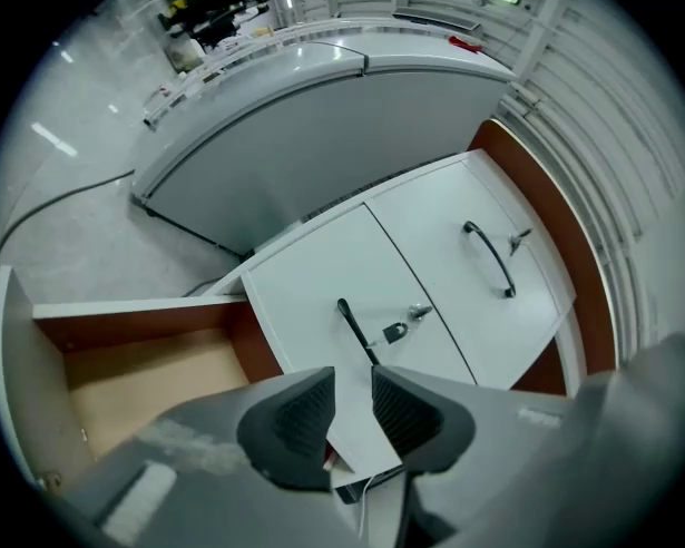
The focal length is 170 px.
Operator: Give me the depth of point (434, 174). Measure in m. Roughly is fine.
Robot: 0.20 m
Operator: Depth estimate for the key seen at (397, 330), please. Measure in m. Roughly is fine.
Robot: 0.14 m
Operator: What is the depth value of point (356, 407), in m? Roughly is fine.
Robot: 0.15 m
